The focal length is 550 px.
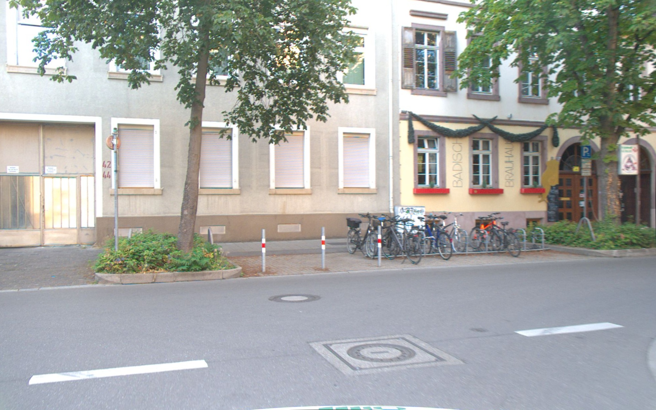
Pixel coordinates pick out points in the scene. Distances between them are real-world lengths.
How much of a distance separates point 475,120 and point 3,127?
16.4m

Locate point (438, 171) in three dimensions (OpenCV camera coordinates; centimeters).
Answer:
(407, -110, 2134)

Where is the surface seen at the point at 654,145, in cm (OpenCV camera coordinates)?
(1455, -242, 2503)

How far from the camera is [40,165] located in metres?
17.0

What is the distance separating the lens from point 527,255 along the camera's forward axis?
1549 centimetres

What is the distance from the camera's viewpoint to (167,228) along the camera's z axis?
17.6 m

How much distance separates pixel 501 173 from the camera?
22.2 m

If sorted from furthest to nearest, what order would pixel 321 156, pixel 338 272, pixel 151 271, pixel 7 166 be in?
pixel 321 156
pixel 7 166
pixel 338 272
pixel 151 271

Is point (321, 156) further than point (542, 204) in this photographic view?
No

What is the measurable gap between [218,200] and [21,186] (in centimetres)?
593

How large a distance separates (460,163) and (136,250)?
13648 millimetres

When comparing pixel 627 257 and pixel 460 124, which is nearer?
pixel 627 257

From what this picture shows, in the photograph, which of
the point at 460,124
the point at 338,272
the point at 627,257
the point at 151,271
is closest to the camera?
the point at 151,271

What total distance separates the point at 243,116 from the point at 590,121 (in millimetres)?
9879

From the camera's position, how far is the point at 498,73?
1839 centimetres

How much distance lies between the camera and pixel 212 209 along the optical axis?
1817 centimetres

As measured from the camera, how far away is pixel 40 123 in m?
16.9

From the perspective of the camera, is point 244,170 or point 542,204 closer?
point 244,170

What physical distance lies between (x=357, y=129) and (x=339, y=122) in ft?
2.44

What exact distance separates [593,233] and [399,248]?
622cm

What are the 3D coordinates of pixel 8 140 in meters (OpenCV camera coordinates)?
(-9.84, -1.75, 16.71)

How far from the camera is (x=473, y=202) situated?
855 inches

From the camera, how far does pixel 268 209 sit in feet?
61.8
